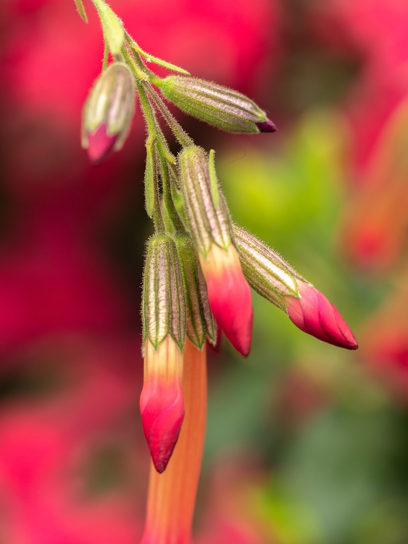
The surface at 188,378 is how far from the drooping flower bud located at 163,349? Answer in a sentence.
The direct distance between the drooping flower bud located at 163,349 and the surface at 188,378 works out to 0.9 centimetres.
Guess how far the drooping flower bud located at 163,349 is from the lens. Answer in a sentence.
The camera is separated from the drooping flower bud located at 163,349 by 12.4 centimetres.
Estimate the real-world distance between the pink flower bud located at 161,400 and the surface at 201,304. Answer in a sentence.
The pink flower bud located at 161,400 and the surface at 201,304 are 1.6 centimetres apart.
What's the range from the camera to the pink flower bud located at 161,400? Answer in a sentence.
The scene depth at the pink flower bud located at 161,400 is 11.8 centimetres.
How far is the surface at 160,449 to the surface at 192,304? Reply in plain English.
Straight-line distance, the surface at 160,449 to the surface at 192,304: 2.2 centimetres.
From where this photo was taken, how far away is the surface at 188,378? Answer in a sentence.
From the viewpoint of this photo, the surface at 188,378 is 13.0 centimetres away.
